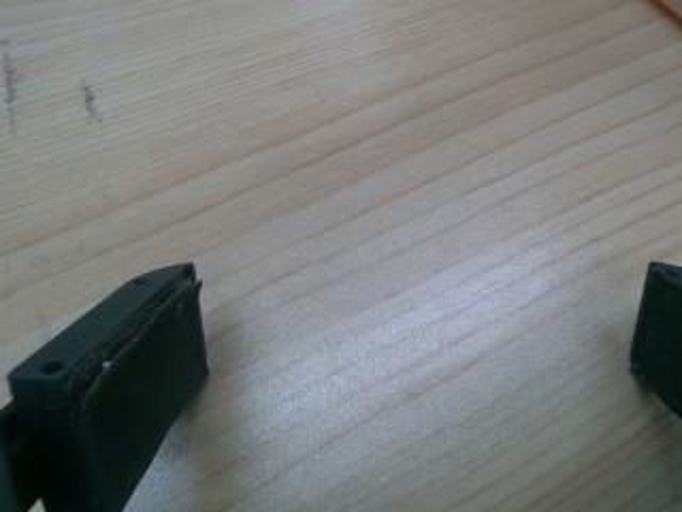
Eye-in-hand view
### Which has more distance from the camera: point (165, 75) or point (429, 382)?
Looking at point (429, 382) and point (165, 75), the one further back is point (165, 75).

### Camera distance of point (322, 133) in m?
The depth of point (322, 133) is 0.132 m.

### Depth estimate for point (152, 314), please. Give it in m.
The camera depth at point (152, 314) is 0.073 m.

